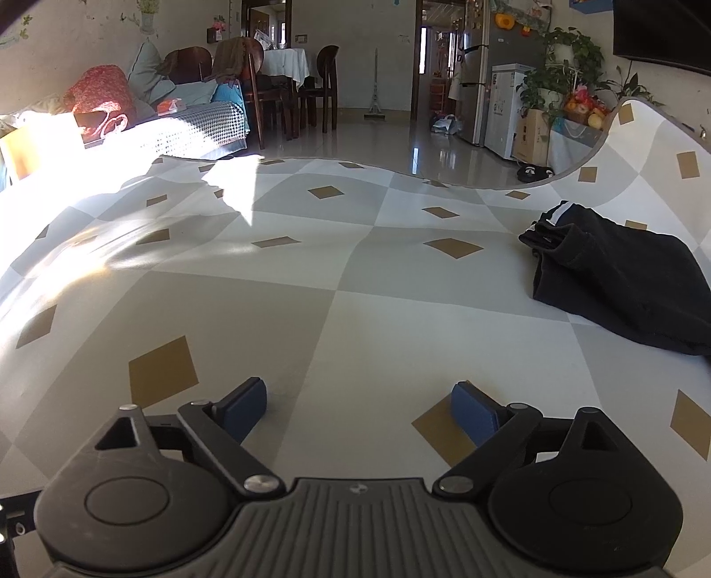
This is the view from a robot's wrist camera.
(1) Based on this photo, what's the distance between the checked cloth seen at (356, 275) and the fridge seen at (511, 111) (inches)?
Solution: 90.2 inches
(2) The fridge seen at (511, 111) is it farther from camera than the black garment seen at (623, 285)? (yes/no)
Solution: yes
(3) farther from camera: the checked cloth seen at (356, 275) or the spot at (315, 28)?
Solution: the spot at (315, 28)
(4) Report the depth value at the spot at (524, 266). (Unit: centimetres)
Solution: 26.6 centimetres
